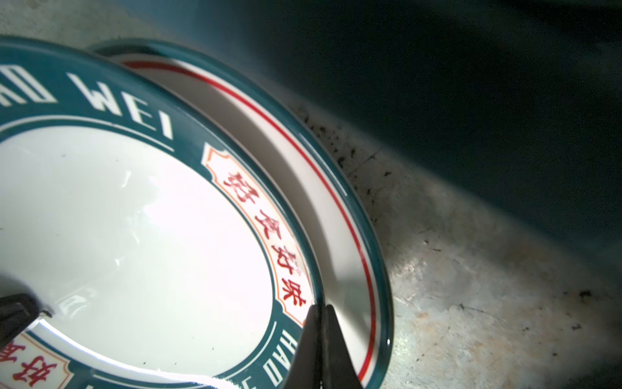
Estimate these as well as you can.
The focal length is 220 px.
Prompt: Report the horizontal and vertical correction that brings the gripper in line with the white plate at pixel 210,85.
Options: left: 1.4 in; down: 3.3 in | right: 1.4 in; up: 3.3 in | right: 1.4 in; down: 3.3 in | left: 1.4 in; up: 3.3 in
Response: left: 1.4 in; up: 3.3 in

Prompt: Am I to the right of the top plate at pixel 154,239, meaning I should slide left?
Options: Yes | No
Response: Yes

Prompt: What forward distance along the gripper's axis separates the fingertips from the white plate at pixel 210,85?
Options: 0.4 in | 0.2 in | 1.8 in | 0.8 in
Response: 0.8 in

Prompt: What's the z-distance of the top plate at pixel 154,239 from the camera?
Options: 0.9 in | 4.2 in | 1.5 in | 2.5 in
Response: 4.2 in

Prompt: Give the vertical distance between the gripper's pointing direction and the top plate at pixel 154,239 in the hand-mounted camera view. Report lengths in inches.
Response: up: 0.8 in

